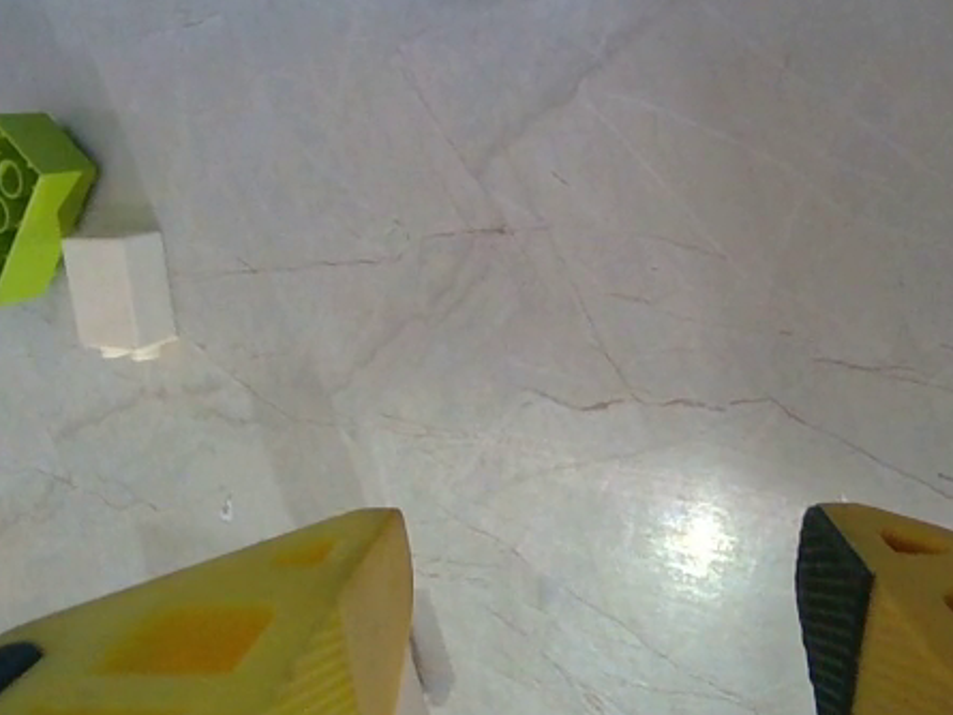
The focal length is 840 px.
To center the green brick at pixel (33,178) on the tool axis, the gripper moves 7.5 in left and 1.4 in down.
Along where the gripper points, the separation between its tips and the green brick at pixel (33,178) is 7.6 in.
